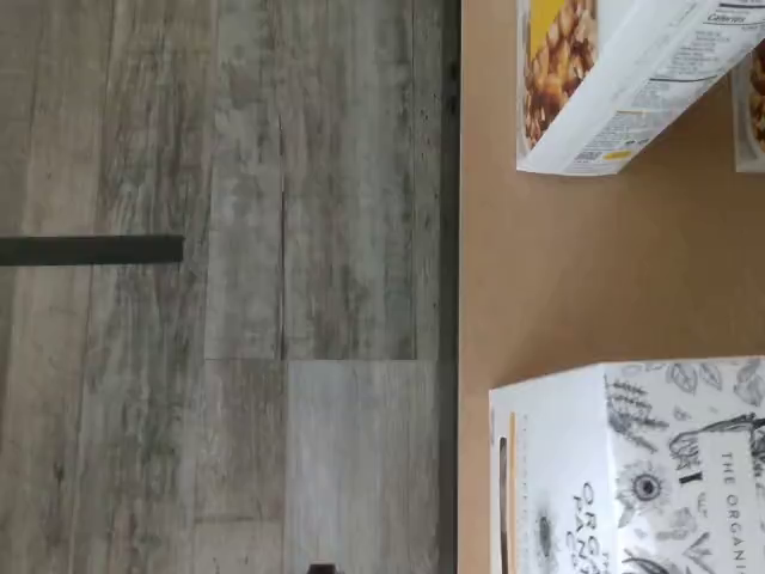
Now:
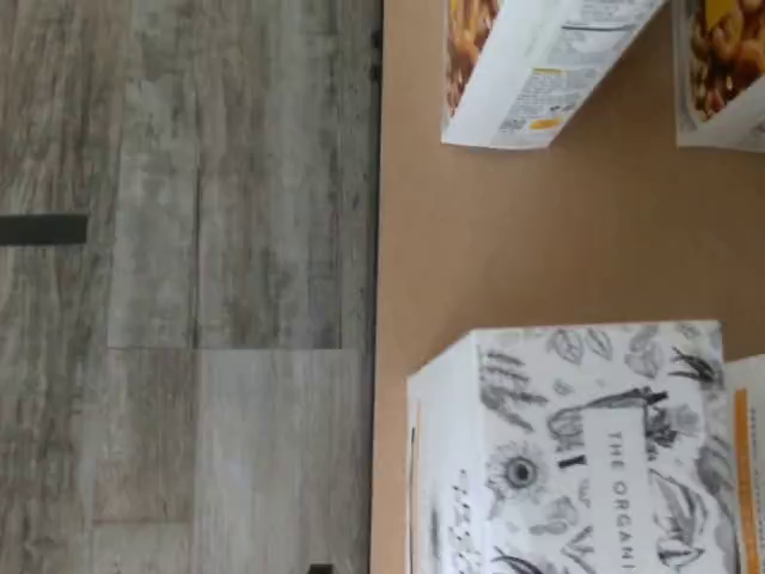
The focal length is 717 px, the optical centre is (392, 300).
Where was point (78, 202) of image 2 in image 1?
[174, 224]
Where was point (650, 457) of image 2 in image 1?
[757, 473]
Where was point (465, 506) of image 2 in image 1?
[589, 514]
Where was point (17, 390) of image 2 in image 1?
[122, 398]
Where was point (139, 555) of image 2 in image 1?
[236, 550]
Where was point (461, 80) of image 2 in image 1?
[544, 118]
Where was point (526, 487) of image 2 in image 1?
[652, 499]
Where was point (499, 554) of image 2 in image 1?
[628, 556]
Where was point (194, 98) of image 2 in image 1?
[277, 126]
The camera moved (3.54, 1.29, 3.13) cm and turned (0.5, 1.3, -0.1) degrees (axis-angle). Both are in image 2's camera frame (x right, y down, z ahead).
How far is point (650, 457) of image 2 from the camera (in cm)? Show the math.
Same point in image 1: (757, 473)
Lens distortion: small
With the camera's turn undone = (757, 473) rotated by (-0.5, -1.3, 0.1) degrees = (737, 478)
Parallax in x = 737 − 650 = 87 px
Pixels from centre = 737 − 392 = 345 px
Depth = (focal length × move right − pixels from centre × move ahead) ÷ parallax = (717 × 3.54 − 345 × 3.13) ÷ 87 = (2538.18 − 1079.85) ÷ 87 = 1458.33 ÷ 87 = 16.8 cm
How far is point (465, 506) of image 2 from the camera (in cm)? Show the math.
Same point in image 1: (589, 514)
Lens distortion: small
With the camera's turn undone = (589, 514) rotated by (-0.5, -1.3, 0.1) degrees = (572, 520)
Parallax in x = 572 − 465 = 107 px
Pixels from centre = 572 − 392 = 180 px
Depth = (focal length × move right − pixels from centre × move ahead) ÷ parallax = (717 × 3.54 − 180 × 3.13) ÷ 107 = (2538.18 − 563.4) ÷ 107 = 1974.78 ÷ 107 = 18.5 cm
